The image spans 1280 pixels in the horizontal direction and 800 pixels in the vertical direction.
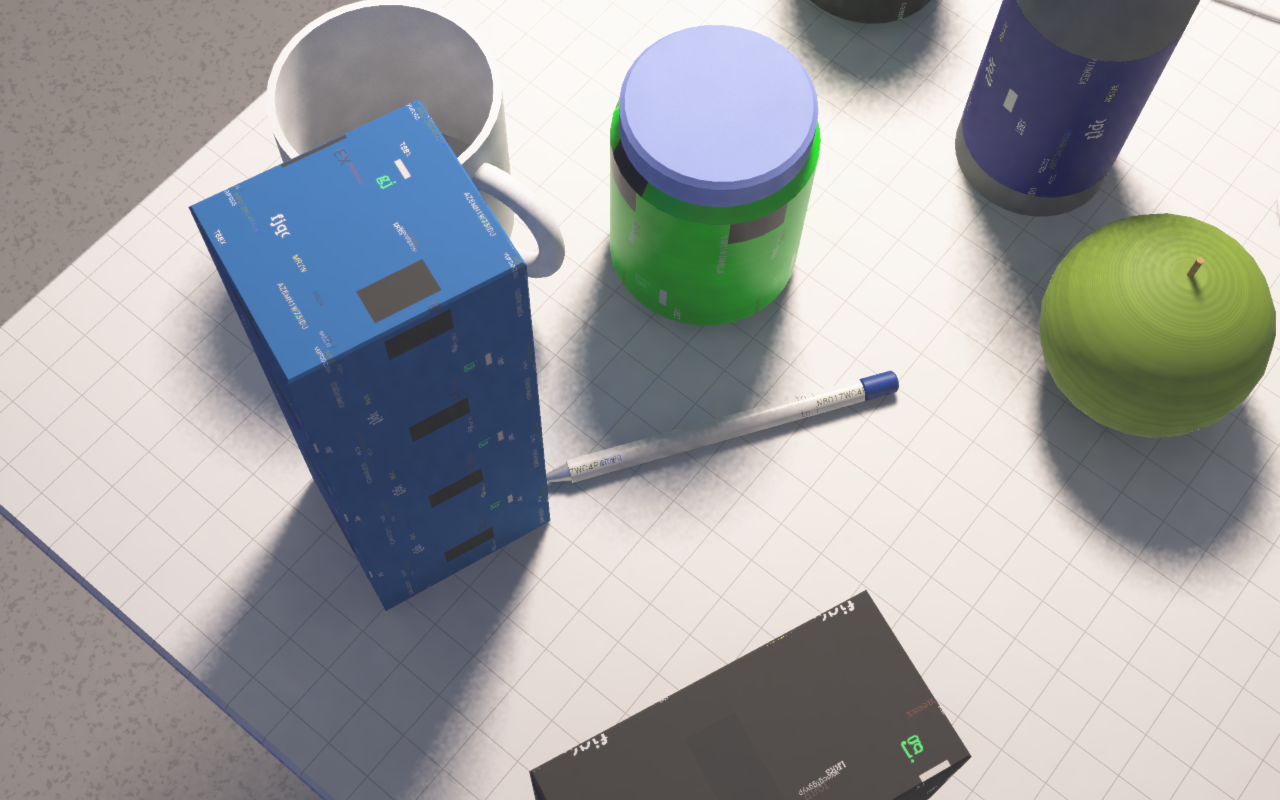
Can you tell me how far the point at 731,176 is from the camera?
0.531m

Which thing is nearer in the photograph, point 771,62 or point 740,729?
point 740,729

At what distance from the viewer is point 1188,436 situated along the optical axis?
0.606 m

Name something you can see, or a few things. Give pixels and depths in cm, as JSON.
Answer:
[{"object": "box", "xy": [392, 344], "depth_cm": 40.6}]

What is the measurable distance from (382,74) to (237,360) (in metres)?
0.128

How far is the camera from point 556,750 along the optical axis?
0.550 metres

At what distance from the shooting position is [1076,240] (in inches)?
25.31

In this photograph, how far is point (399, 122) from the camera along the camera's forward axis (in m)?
0.427

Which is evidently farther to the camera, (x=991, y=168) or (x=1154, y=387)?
(x=991, y=168)

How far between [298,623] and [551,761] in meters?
0.136

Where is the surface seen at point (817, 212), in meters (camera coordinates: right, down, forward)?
(0.074, -0.078, 0.646)

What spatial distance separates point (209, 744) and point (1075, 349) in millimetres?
1038

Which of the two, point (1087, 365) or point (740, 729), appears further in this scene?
point (1087, 365)

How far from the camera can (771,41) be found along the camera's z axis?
21.88 inches

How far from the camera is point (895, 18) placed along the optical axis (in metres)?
0.680

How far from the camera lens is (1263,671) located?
0.567 meters

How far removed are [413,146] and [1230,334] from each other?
299 mm

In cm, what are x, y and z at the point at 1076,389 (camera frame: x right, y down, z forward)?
(16.1, -0.4, 57.2)
